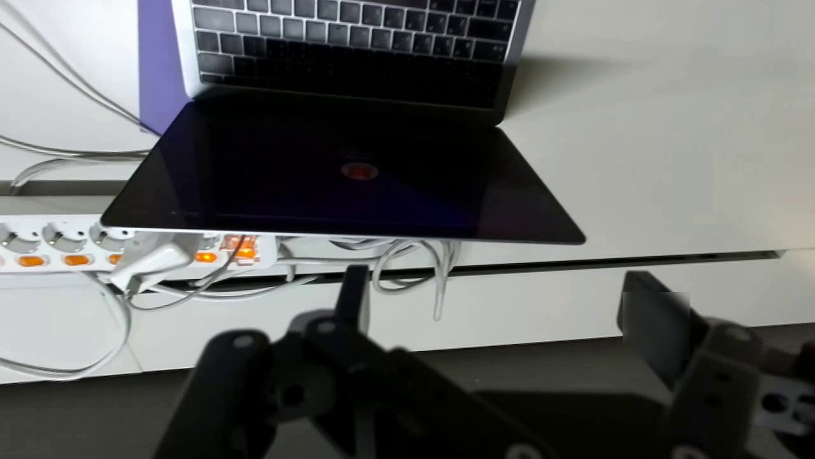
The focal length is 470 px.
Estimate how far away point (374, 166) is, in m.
0.366
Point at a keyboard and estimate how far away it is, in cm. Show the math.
Location: (403, 50)
Endpoints: (198, 53), (506, 53)
Size in pixels = 506 − 198 = 308 px
Physical size ≈ 27.6 cm
Depth = focal length × physical size / size in pixels = 470 × 27.6 / 308 = 42.1 cm
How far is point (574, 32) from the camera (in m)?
0.445
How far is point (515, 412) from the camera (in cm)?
8.8
